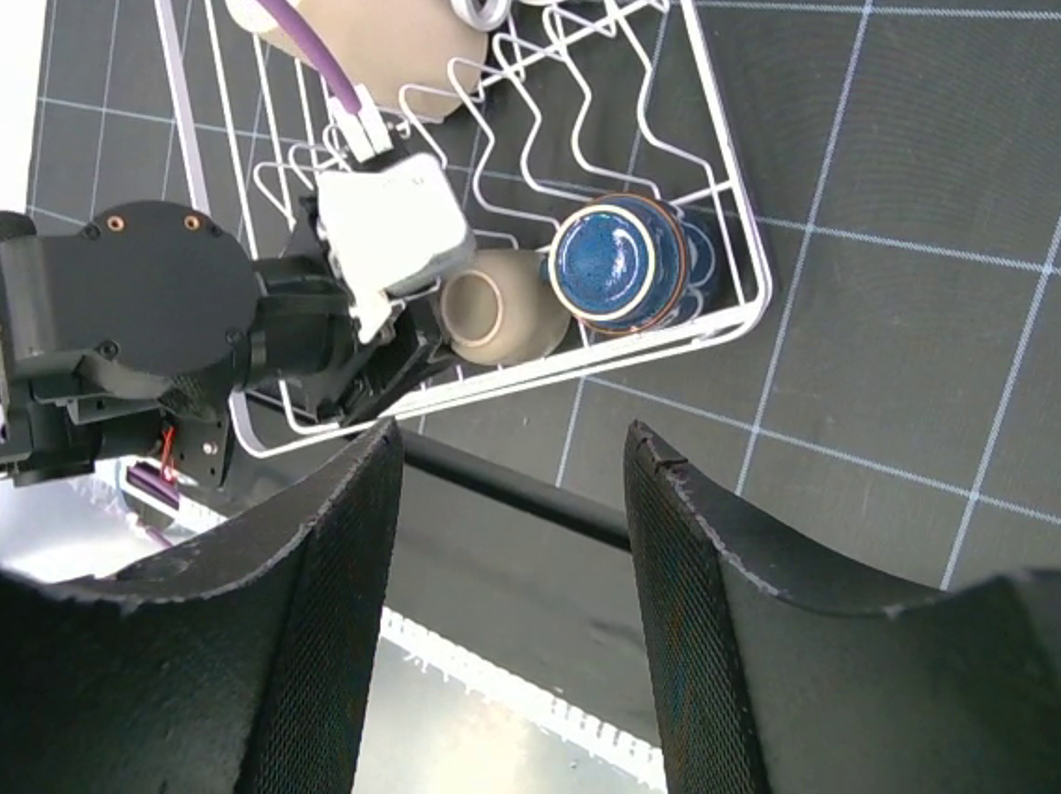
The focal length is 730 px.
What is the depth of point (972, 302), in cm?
33.8
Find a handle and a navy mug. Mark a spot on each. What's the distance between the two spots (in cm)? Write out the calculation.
Handle: pixel (487, 15), depth ≈ 41.0 cm
Navy mug: pixel (631, 261), depth ≈ 30.9 cm
Offset across the image ≈ 16.4 cm
Depth offset = 41.0 - 30.9 = 10.1 cm
Straight-line distance = √(offset across the image² + depth offset²) = √(16.4² + 10.1²) = 19.3 cm
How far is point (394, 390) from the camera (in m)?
0.350
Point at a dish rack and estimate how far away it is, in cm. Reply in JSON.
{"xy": [541, 40], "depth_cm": 44.1}
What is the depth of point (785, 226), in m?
0.377
